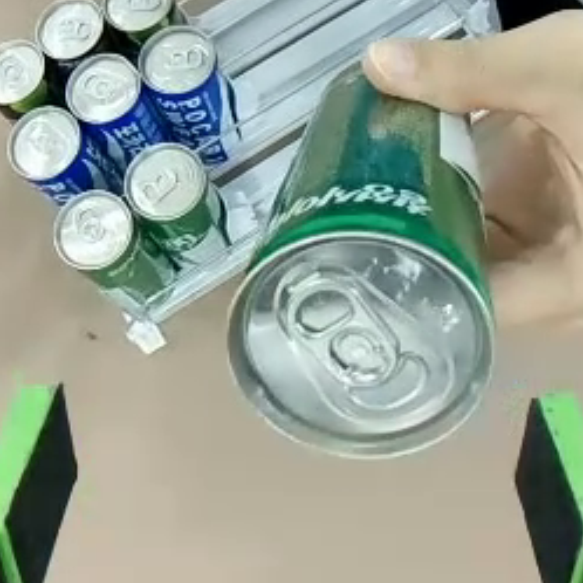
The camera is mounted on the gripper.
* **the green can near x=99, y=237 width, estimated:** 4.2 cm
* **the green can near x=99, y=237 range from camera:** 51.1 cm
